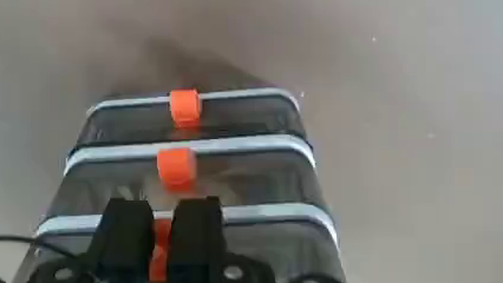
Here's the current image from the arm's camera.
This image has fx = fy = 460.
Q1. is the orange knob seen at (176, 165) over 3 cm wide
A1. Nope

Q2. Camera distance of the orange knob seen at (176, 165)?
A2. 20.5 cm

